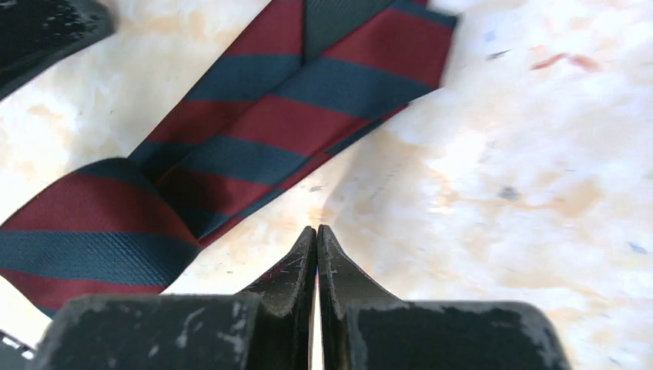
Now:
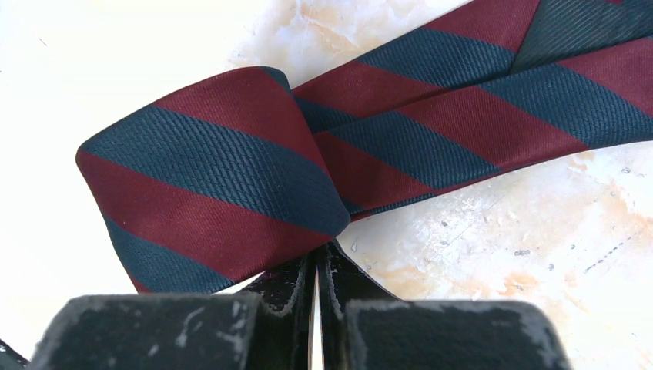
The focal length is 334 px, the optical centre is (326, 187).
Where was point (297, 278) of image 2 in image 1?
on the gripper
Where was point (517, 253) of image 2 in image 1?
[312, 190]
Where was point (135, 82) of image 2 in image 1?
out of view
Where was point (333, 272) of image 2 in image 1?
on the gripper
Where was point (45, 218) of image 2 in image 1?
out of view
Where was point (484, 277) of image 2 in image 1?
[291, 213]
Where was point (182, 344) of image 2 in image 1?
on the gripper
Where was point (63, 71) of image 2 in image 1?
out of view
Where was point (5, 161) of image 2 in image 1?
out of view
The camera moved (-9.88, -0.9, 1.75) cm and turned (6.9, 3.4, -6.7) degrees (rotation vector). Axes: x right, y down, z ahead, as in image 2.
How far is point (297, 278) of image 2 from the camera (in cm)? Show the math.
Same point in image 1: it moves with the camera, so can't triangulate
Depth ≈ 8.8 cm
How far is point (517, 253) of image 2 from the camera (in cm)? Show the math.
Same point in image 1: (312, 190)
Lens distortion: small
With the camera's turn undone = (312, 190) rotated by (-6.9, -3.4, 6.7) degrees = (289, 228)
Parallax in x = 289 - 517 = -228 px
Pixels from centre = 289 - 326 = -37 px
Depth = (focal length · move right - pixels from centre · move ahead) / parallax = (334 · (-9.88) - (-37) · 1.75) / (-228) = (-3299.92 - (-64.75)) / (-228) = -3235.17 / (-228) = 14.2 cm
